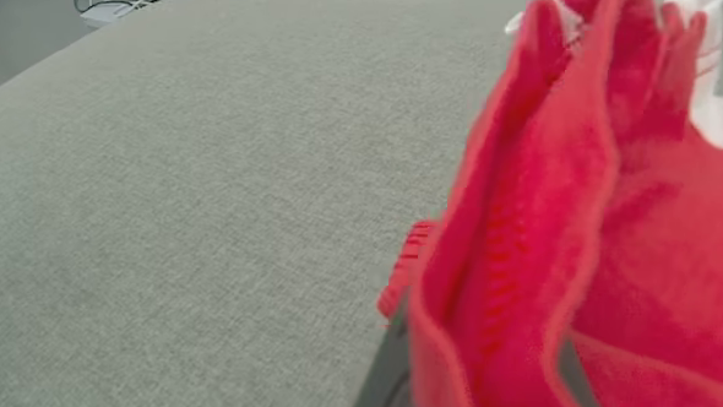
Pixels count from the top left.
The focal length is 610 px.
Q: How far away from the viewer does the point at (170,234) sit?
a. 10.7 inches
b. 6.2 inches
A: a
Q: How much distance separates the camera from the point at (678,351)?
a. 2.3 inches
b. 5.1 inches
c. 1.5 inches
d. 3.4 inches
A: b
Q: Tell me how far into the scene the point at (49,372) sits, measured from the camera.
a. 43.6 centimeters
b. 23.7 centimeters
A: b
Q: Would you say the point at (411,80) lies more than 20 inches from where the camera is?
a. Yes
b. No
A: b
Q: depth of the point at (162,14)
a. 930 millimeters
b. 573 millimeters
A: b
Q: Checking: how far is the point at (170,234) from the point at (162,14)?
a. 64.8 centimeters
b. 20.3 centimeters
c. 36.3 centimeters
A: c
